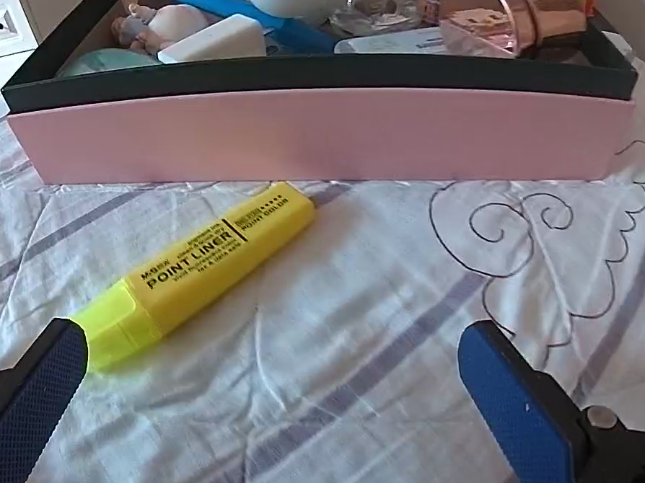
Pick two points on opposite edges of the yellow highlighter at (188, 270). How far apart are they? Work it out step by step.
Physical size ≈ 2.4 cm
Opposite edges: (171, 245), (211, 301)
Size in pixels = √((211 − 171)² + (301 − 245)²) = 69 px
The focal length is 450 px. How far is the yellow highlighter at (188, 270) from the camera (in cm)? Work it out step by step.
Depth = focal length × physical size ÷ size in pixels = 450 × 2.4 ÷ 69 = 15.7 cm
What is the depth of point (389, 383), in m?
0.126
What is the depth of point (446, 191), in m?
0.176
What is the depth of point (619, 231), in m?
0.146
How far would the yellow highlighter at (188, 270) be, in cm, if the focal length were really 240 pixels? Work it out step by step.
Depth = focal length × physical size ÷ size in pixels = 240 × 2.4 ÷ 69 = 8.3 cm
